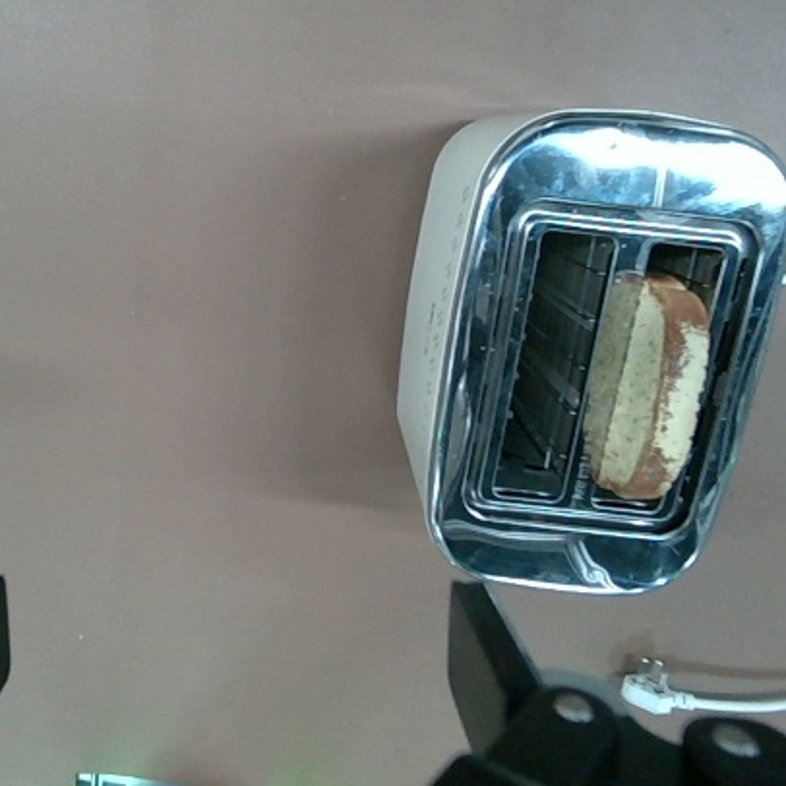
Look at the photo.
Roughly how long would you say the bread is?
=> 106 mm
Estimate the distance between the camera and the bread.
=> 335 mm
Edge to edge, how wide is the bread?
=> 54 mm
